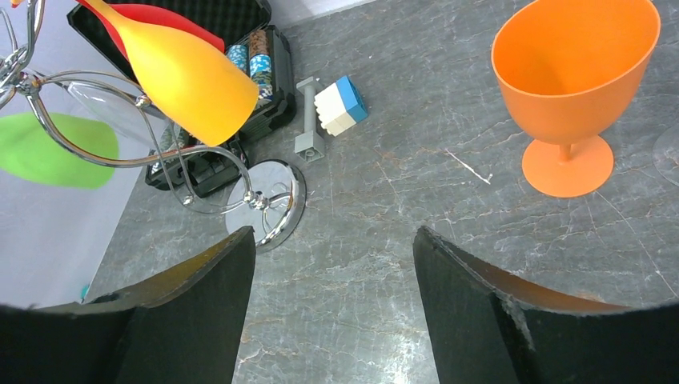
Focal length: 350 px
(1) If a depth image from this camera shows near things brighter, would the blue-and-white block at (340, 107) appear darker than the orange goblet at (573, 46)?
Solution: Yes.
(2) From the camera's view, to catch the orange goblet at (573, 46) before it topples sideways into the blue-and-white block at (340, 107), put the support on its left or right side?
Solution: Left.
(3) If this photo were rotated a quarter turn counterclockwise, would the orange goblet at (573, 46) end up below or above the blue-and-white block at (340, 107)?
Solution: Above.
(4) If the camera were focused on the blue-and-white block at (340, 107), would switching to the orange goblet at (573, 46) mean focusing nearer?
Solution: Yes.
